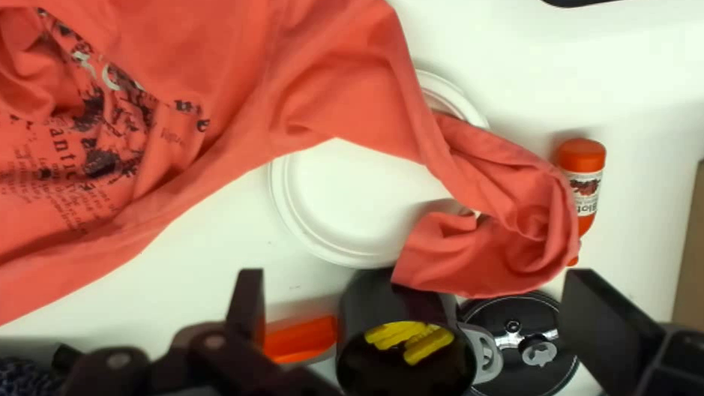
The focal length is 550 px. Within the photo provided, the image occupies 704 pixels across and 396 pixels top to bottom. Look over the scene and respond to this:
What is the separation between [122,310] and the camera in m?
0.514

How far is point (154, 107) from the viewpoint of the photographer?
41.5 centimetres

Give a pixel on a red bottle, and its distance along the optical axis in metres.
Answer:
[581, 180], 0.430 metres

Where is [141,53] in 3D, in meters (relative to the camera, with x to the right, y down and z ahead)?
(-0.141, -0.097, 0.361)

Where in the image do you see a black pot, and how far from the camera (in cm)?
(405,374), 48.9 cm

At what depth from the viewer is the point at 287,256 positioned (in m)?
0.491

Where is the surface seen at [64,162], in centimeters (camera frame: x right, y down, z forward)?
(-23.4, -2.9, 43.2)

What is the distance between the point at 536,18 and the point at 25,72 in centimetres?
35.4

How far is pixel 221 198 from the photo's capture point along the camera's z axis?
1.500ft

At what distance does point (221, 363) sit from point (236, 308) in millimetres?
25

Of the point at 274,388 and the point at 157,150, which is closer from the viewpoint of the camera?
the point at 274,388

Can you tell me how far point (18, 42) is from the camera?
0.359 meters

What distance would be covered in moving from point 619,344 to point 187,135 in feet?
1.138

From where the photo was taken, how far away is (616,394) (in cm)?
13.7

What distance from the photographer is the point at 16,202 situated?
0.443 m

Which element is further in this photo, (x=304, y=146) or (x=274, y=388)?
(x=304, y=146)

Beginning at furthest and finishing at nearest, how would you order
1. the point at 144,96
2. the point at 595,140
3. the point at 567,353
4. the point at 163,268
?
the point at 567,353, the point at 163,268, the point at 595,140, the point at 144,96

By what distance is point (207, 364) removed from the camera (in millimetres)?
106

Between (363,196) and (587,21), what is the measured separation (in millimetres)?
204
